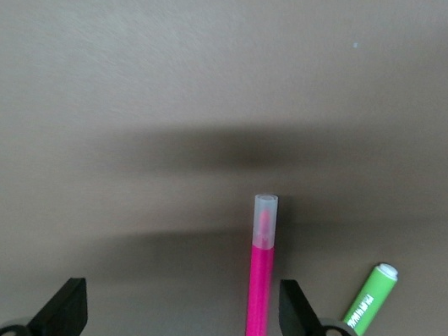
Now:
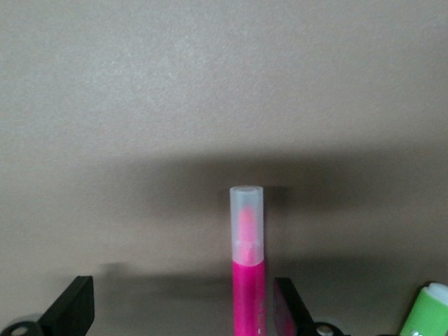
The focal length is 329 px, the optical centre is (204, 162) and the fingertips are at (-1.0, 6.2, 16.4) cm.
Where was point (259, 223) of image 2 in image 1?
[274, 220]
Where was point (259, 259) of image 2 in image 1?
[272, 244]
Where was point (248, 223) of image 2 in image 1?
[266, 221]
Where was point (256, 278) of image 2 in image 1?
[268, 257]
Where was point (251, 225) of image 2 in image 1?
[268, 222]
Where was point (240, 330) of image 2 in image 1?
[254, 306]
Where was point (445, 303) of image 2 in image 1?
[389, 277]
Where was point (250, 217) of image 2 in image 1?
[268, 217]
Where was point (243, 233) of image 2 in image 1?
[262, 227]
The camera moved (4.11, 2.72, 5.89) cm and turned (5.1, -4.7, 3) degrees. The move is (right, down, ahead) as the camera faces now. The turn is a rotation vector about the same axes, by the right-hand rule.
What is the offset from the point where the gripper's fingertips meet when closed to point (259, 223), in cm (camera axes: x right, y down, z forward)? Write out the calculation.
Match in image 1: (274, 220)
Lens distortion: small
Corrected for the turn = (274, 220) rotated by (-5.1, 4.7, -3) degrees = (308, 248)
Parallax in x = 308 - 259 = 49 px
Pixels from centre = 308 - 204 = 104 px
Depth = (focal length · move right - pixels from centre · move ahead) / parallax = (329 · 4.11 - 104 · 5.89) / 49 = (1352.19 - 612.56) / 49 = 739.63 / 49 = 15.1 cm
Right of the camera = (x - centre x) · depth / focal length = (259 - 204) · 15.1 / 329 = 2.5 cm
Down from the camera = (y - centre y) · depth / focal length = (223 - 162) · 15.1 / 329 = 2.8 cm
From the fingertips = (right, down, depth) - fingertips = (2.5, 2.8, 15.1) - (-1.0, 6.2, 16.4) = (3.5, -3.4, -1.3) cm
Between the fingers? no
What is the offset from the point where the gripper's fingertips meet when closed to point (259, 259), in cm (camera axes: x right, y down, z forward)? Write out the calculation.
Match in image 1: (272, 244)
Lens distortion: small
Corrected for the turn = (272, 244) rotated by (-5.1, 4.7, -3) degrees = (308, 273)
Parallax in x = 308 - 259 = 49 px
Pixels from centre = 308 - 204 = 104 px
Depth = (focal length · move right - pixels from centre · move ahead) / parallax = (329 · 4.11 - 104 · 5.89) / 49 = (1352.19 - 612.56) / 49 = 739.63 / 49 = 15.1 cm
Right of the camera = (x - centre x) · depth / focal length = (259 - 204) · 15.1 / 329 = 2.5 cm
Down from the camera = (y - centre y) · depth / focal length = (259 - 162) · 15.1 / 329 = 4.5 cm
From the fingertips = (right, down, depth) - fingertips = (2.5, 4.5, 15.1) - (-1.0, 6.2, 16.4) = (3.5, -1.7, -1.3) cm
Between the fingers? no
